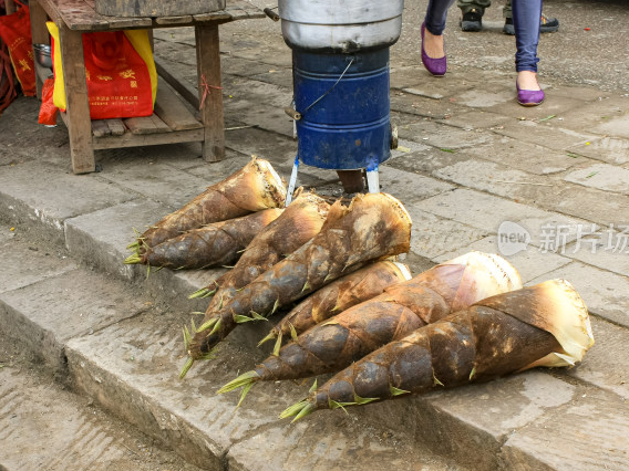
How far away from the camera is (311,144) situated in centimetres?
371

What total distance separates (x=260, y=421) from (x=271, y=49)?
4.45 m

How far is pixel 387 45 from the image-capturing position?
3.58m

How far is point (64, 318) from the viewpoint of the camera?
3.39 m

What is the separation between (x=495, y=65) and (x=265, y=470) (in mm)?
4119

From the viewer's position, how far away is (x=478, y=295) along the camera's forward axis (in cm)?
266

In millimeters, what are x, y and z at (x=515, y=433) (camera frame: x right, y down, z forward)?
(530, 525, 2326)

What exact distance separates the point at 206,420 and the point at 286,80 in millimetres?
3493

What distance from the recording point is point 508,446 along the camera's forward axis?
230 cm

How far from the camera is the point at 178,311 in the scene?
337cm

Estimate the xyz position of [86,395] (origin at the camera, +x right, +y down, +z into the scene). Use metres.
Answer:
(-0.84, 0.59, 3.22)

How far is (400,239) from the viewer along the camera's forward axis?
2.84 m

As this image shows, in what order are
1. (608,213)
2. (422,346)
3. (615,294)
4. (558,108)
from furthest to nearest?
(558,108) > (608,213) > (615,294) > (422,346)

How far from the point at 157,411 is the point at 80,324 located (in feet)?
2.19

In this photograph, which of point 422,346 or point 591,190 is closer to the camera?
point 422,346

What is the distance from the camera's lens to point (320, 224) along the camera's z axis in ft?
10.1

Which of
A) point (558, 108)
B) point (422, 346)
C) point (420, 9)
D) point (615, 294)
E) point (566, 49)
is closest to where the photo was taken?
point (422, 346)

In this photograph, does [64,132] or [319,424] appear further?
[64,132]

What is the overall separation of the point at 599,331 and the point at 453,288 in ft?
1.65

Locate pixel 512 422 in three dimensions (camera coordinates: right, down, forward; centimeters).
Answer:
(53, 51, 237)

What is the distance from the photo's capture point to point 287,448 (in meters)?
2.59

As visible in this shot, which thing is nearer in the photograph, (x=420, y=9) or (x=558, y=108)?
(x=558, y=108)

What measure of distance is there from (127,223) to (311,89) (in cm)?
98
